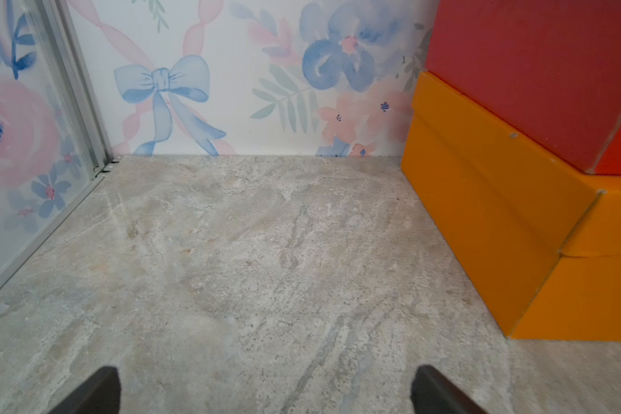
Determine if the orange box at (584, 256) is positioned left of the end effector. No
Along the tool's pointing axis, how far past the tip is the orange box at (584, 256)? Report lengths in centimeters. Around 8.0 centimetres
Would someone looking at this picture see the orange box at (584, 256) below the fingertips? No
